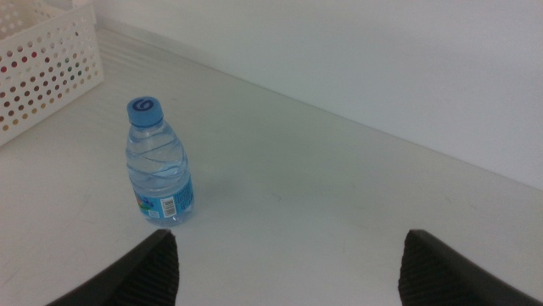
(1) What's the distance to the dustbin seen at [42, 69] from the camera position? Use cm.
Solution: 54.8 centimetres.
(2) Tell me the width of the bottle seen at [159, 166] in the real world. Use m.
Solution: 0.061 metres.
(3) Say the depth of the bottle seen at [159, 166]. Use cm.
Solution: 39.6 centimetres.
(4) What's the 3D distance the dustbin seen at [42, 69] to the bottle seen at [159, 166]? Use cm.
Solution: 29.0 centimetres.
